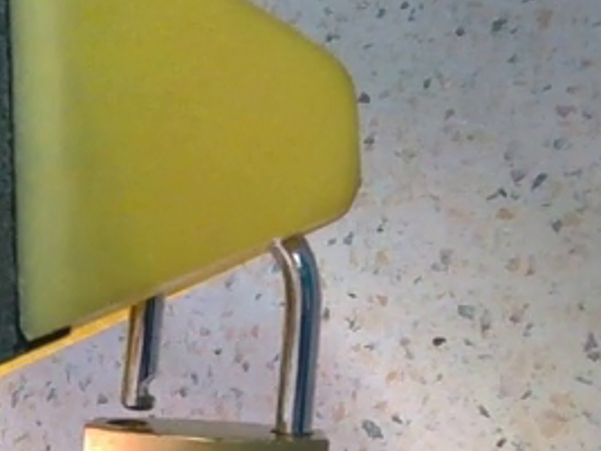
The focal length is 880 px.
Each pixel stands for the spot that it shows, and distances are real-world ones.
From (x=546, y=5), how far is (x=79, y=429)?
13.6cm

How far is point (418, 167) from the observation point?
169 mm

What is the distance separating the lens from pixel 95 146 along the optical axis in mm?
63

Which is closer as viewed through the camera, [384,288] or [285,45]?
[285,45]

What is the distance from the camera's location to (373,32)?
18.4 cm

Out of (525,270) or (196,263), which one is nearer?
(196,263)

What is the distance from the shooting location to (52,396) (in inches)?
8.39

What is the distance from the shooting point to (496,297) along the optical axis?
153 millimetres

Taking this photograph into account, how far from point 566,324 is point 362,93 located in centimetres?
6.4

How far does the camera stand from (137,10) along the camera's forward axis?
67 mm

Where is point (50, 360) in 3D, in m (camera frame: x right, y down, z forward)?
(-0.064, 0.034, 0.217)

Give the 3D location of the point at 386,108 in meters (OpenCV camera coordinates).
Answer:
(0.016, -0.023, 0.177)

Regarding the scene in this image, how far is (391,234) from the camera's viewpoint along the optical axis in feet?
0.55

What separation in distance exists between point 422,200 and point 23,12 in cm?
11.1

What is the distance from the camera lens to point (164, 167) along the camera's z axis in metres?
0.07

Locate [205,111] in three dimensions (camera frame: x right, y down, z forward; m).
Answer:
(-0.008, -0.009, 0.070)

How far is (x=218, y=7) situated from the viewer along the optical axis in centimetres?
7.2

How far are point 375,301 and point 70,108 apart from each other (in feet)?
0.36

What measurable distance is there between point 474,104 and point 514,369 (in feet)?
0.16

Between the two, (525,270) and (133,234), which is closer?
(133,234)
